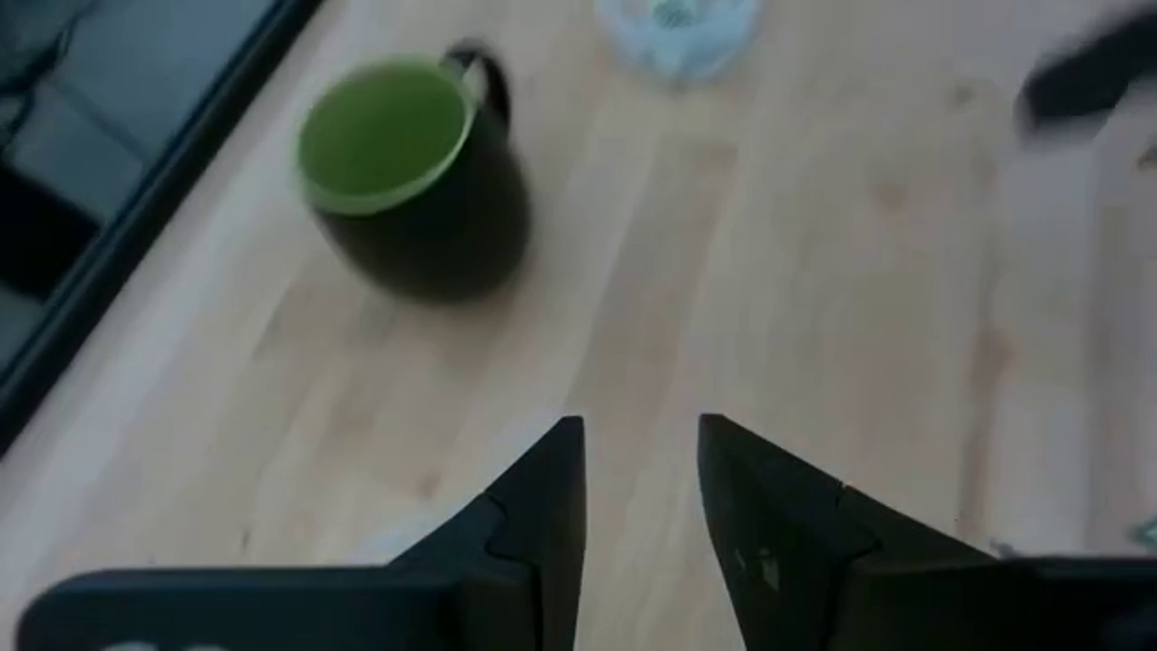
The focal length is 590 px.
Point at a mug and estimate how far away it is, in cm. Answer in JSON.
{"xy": [407, 163], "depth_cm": 28.8}
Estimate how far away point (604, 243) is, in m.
0.335
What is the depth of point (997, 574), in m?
0.039
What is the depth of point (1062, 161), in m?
0.317
